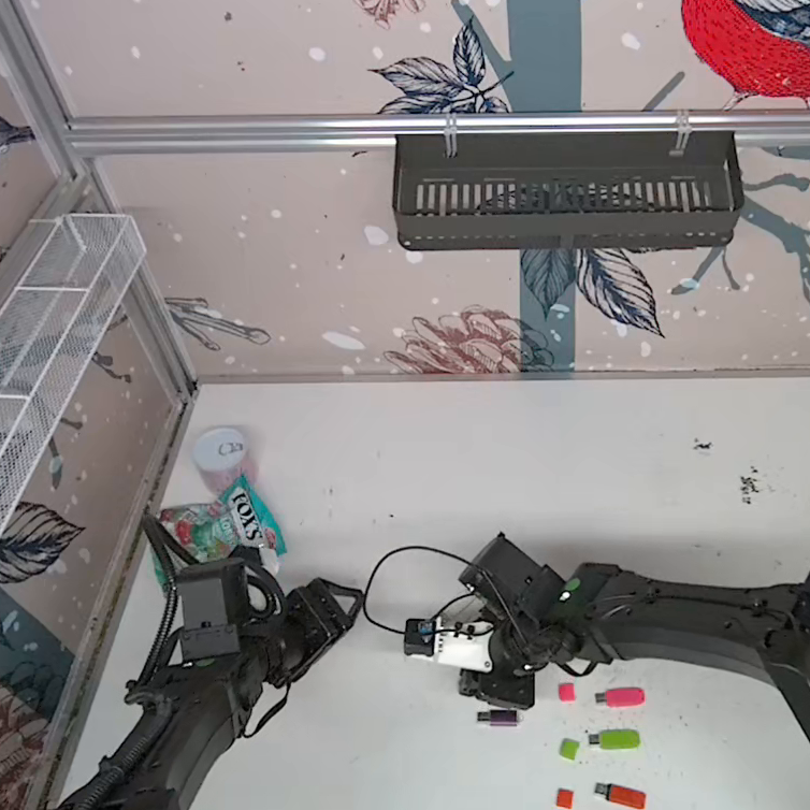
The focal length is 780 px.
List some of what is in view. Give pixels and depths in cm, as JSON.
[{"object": "pink can", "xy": [223, 457], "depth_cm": 107.5}, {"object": "black wire basket", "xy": [536, 189], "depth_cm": 108.1}, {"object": "red usb drive", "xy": [606, 790], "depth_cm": 83.3}, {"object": "white wire mesh shelf", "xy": [2, 381], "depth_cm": 80.0}]
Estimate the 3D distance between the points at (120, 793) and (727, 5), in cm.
93.9
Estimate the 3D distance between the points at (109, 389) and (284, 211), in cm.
35.4
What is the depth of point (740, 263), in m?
1.134
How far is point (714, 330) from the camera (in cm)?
122.4
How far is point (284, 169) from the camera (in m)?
1.018
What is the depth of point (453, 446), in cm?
114.8
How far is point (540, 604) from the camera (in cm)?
72.9
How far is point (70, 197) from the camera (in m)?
0.952
